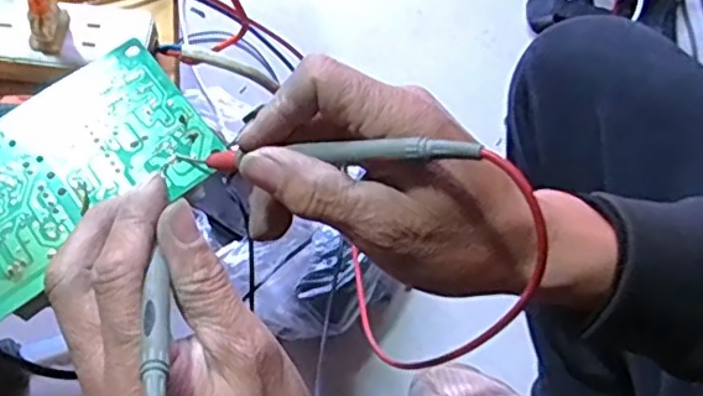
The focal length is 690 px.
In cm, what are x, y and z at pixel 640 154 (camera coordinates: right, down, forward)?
(19.3, -3.3, 51.7)

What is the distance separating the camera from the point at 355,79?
0.944 feet

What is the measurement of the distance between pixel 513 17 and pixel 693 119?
0.583m

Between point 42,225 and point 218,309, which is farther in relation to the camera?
point 42,225

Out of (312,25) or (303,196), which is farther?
(312,25)

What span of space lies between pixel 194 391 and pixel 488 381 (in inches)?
25.97

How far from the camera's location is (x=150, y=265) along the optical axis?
10.27 inches

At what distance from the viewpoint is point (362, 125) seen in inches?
11.34

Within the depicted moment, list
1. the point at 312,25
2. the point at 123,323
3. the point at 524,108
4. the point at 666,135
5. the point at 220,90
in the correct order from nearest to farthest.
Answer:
the point at 123,323 → the point at 666,135 → the point at 524,108 → the point at 220,90 → the point at 312,25

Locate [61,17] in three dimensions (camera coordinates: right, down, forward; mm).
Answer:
(-159, -99, 353)

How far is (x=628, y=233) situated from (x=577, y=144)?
22.6 centimetres

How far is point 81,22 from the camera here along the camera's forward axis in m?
0.357

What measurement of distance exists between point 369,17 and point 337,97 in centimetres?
79.7

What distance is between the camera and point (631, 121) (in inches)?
20.67

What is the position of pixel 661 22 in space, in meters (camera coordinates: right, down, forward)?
(0.453, -0.266, 1.109)

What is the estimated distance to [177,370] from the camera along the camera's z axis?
252mm

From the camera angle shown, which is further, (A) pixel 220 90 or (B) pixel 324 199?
(A) pixel 220 90

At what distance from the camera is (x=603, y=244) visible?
0.318m

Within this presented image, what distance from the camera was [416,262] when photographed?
296mm

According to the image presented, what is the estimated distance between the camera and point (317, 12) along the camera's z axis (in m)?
1.035

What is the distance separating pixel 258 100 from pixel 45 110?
25.83 inches

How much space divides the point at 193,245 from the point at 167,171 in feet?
0.237

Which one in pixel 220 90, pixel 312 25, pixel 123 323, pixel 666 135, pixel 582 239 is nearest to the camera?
pixel 123 323
